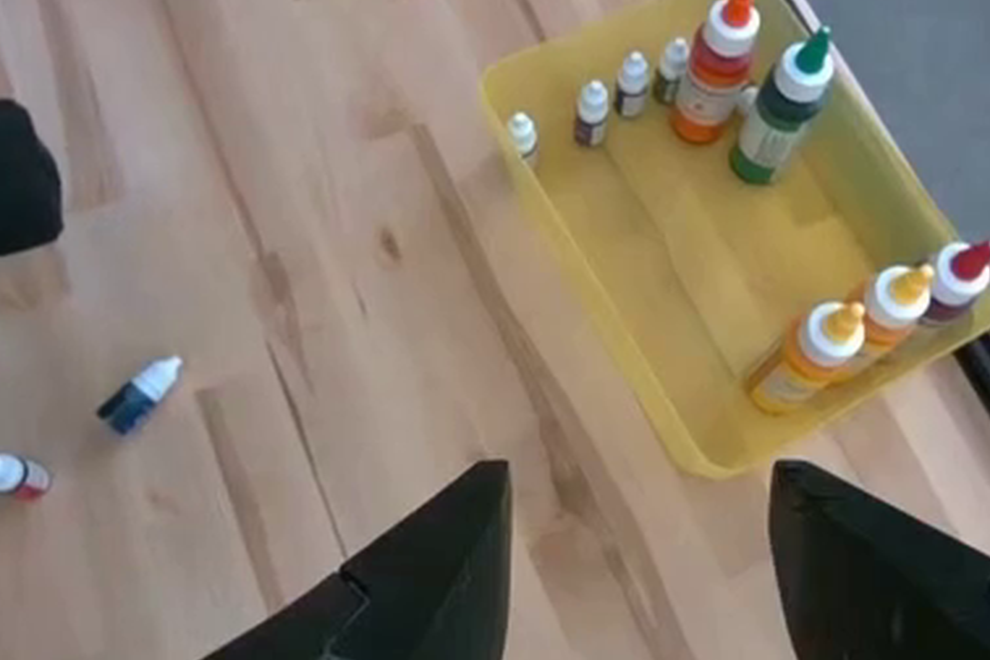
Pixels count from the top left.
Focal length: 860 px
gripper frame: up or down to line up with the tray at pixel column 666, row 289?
Down.

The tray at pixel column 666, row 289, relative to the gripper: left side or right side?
Right.

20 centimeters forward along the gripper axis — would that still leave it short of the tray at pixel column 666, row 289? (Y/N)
Y.

